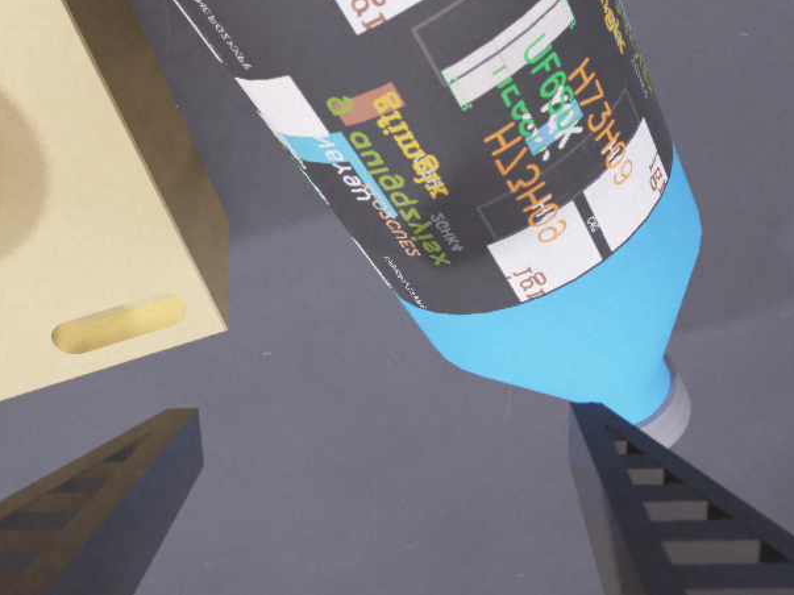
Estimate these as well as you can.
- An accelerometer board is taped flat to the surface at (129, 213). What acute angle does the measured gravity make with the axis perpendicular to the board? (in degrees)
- approximately 0 deg
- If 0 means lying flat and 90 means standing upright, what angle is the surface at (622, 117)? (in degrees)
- approximately 37 deg
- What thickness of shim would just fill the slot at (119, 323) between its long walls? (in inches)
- approximately 0.3 in
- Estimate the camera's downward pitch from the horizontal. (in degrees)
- approximately 53 deg
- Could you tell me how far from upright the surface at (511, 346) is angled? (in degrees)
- approximately 62 deg
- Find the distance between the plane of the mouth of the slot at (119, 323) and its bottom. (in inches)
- approximately 0.4 in
